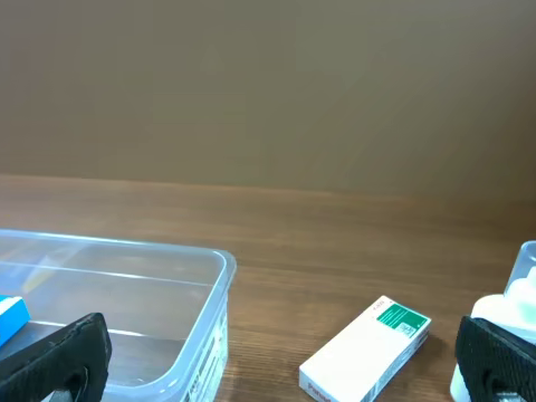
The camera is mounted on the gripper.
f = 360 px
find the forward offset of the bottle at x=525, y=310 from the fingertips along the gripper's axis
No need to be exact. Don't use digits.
one hundred three millimetres
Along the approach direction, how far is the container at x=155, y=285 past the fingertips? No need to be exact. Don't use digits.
one hundred seventy-three millimetres
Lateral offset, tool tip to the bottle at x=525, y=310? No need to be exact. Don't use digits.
one hundred forty-four millimetres to the right
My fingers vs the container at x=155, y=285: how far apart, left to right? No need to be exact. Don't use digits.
one hundred sixteen millimetres to the left
